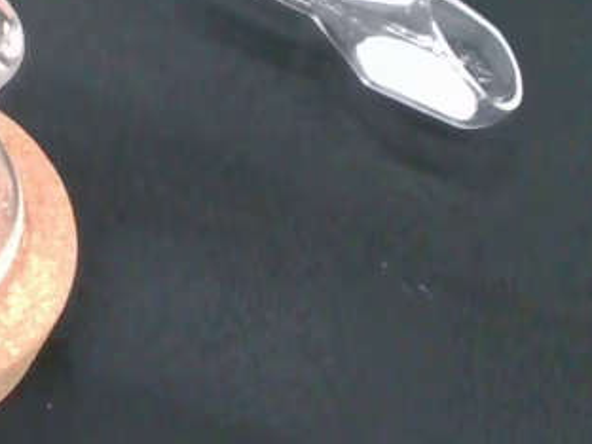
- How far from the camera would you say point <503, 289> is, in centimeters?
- 34.4cm
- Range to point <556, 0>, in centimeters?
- 42.8cm
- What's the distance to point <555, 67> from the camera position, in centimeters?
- 40.8cm
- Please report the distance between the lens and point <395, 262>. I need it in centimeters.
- 33.1cm
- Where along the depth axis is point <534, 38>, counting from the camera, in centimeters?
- 41.1cm
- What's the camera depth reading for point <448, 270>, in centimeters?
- 33.8cm
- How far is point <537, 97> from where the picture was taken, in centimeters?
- 39.5cm
